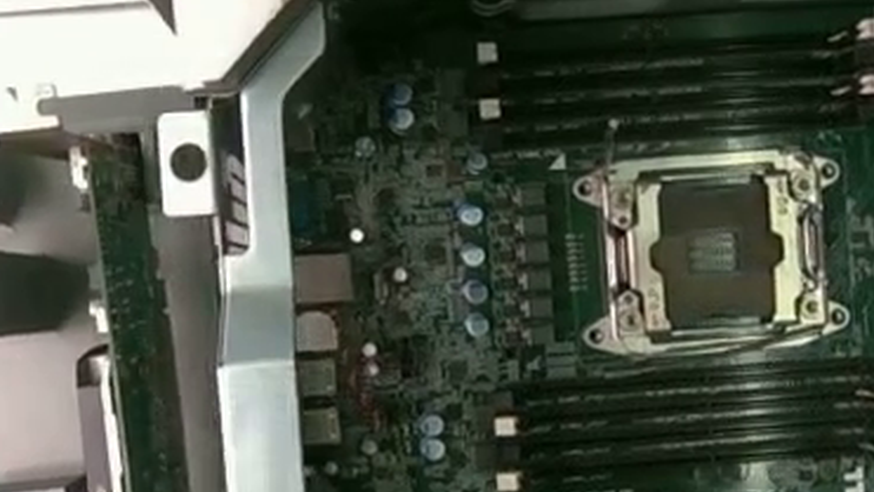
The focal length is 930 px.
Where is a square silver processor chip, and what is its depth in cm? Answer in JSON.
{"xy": [714, 264], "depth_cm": 35.4}
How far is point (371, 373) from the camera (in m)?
0.347
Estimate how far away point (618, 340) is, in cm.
35.6
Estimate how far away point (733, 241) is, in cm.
35.4
